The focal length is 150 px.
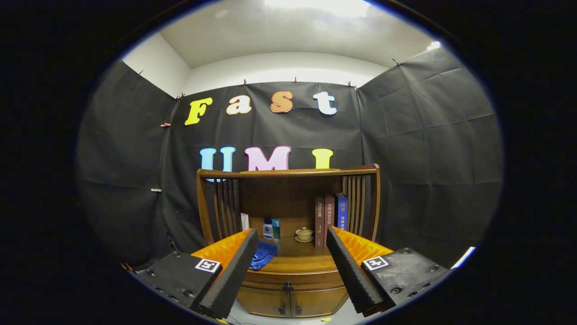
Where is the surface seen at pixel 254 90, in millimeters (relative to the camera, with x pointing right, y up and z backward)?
(-346, 820, -1142)

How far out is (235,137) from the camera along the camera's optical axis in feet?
3.510

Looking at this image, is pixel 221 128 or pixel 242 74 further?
pixel 242 74

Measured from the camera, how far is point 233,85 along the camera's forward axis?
1.149 m

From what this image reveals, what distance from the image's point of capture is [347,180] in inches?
25.05

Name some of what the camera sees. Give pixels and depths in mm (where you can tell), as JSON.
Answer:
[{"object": "countertop", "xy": [297, 260], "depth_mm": 459}, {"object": "drawer", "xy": [288, 284]}, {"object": "cloth", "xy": [263, 254], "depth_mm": 434}, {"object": "lidded cup", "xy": [304, 234], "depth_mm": 606}]

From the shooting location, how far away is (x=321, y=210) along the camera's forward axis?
0.553 meters

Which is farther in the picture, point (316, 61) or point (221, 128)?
point (316, 61)

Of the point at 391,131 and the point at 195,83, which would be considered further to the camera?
the point at 195,83

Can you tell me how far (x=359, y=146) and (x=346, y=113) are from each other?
0.349m

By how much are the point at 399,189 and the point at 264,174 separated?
2.964 ft

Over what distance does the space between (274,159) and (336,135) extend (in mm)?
531

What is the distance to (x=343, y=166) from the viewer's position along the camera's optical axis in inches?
41.97

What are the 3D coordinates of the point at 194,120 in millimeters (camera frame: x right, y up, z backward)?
(-882, 501, -1065)

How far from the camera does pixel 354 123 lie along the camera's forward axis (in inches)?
44.29

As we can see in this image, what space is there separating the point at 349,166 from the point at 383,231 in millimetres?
645

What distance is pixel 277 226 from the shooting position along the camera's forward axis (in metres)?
0.626

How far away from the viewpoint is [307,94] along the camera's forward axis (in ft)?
3.808
